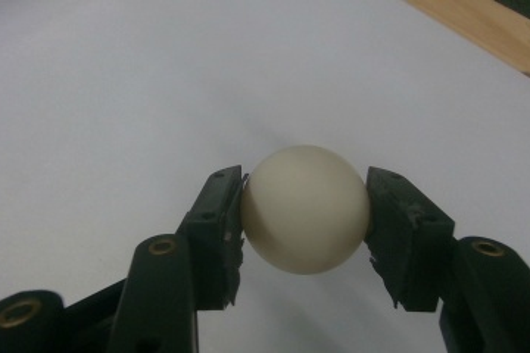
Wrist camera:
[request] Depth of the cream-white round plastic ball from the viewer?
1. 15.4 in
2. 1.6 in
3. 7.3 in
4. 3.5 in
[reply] 4. 3.5 in
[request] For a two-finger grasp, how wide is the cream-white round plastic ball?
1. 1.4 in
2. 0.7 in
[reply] 1. 1.4 in
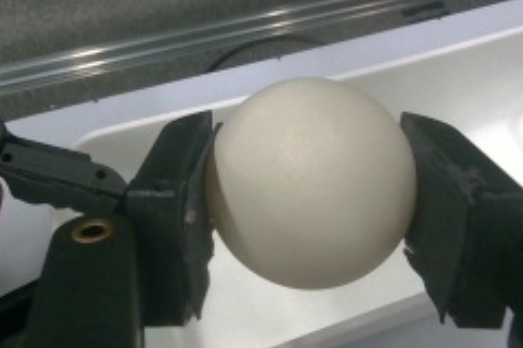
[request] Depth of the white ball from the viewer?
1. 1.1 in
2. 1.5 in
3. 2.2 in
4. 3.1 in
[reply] 4. 3.1 in
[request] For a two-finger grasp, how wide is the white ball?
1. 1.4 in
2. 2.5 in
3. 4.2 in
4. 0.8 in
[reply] 1. 1.4 in
